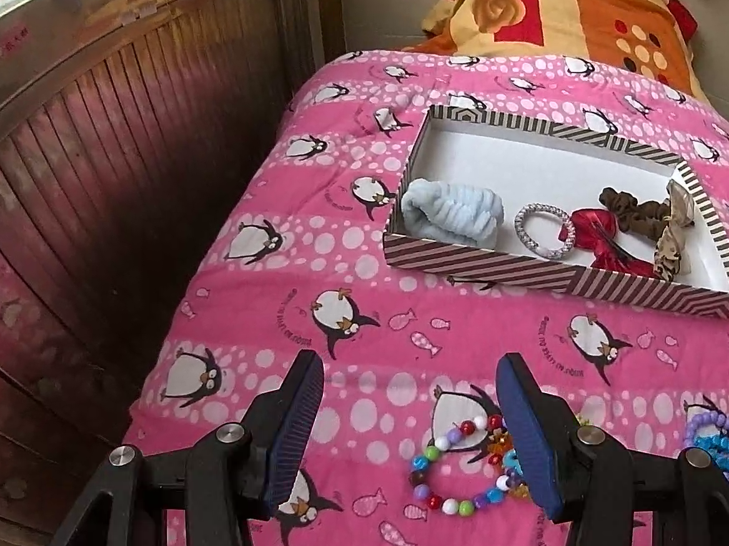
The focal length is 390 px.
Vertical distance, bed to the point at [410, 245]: 28 millimeters.
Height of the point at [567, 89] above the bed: 23 millimeters.
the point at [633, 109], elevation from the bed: 23 millimeters.
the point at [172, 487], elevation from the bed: 157 millimeters.
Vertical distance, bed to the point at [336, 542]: 0 millimeters.
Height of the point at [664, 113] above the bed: 26 millimeters.
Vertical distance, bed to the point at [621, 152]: 18 millimeters.
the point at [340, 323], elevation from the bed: 0 millimeters.
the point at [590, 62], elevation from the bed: 57 millimeters.
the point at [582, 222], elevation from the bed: 16 millimeters.
